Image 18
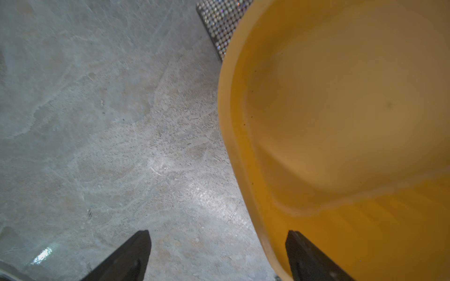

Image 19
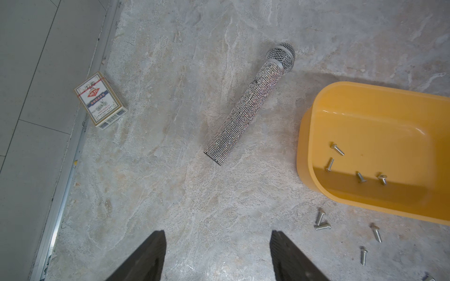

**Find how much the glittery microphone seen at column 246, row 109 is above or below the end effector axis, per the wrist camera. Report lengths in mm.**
up: 24

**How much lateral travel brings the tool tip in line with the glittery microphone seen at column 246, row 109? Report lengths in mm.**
right: 44

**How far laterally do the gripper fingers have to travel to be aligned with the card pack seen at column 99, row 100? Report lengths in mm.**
left: 217

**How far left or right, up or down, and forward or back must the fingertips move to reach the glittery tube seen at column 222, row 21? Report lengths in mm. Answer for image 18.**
right: 2 / up: 113 / forward: 83

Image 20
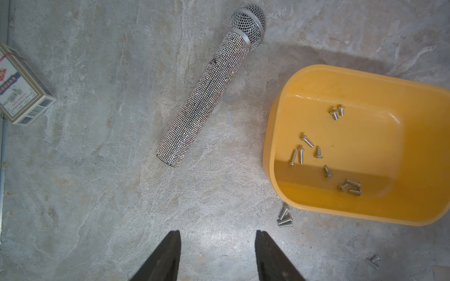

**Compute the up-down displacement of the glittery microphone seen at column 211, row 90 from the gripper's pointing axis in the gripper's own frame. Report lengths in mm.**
up: 56

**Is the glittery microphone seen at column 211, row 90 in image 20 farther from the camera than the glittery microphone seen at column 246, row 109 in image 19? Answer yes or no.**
no

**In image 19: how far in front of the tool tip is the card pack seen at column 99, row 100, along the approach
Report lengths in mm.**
229

